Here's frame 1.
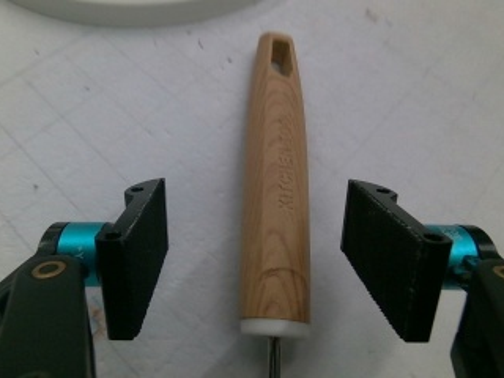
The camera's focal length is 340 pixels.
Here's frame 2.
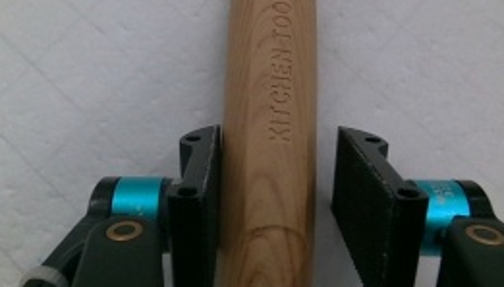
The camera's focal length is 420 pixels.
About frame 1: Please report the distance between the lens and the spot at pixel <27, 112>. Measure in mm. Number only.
130
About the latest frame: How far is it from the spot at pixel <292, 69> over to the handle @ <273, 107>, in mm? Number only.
11
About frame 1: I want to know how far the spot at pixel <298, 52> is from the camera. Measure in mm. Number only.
165
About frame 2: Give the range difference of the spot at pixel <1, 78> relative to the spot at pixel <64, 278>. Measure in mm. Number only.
50
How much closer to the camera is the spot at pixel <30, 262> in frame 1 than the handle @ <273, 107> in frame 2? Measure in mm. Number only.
33
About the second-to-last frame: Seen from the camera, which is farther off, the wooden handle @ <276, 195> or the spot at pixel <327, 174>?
spot at pixel <327, 174>
